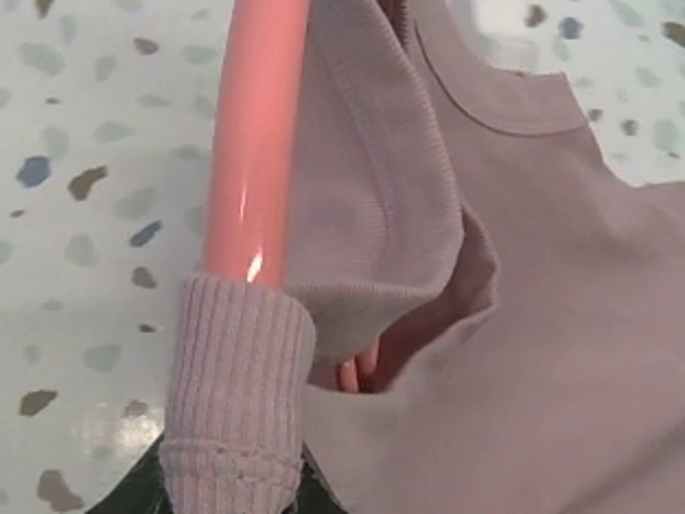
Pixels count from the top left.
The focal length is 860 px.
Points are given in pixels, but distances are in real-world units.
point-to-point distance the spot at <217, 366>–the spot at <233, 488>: 0.6 inches.
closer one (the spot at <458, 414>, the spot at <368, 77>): The spot at <368, 77>.
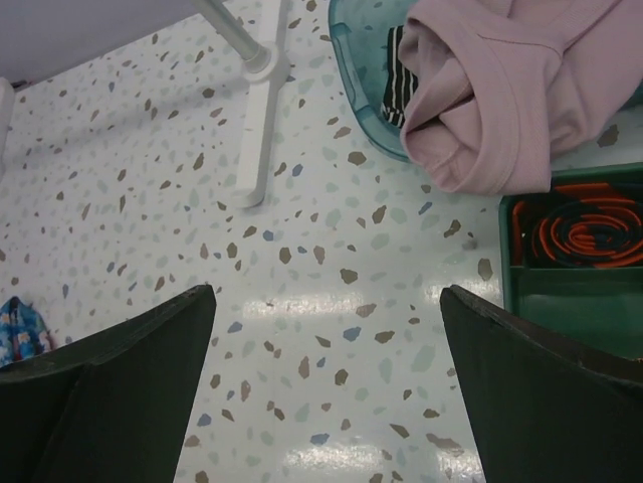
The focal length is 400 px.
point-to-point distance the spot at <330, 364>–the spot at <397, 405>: 2.9 inches.
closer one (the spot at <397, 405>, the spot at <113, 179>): The spot at <397, 405>.
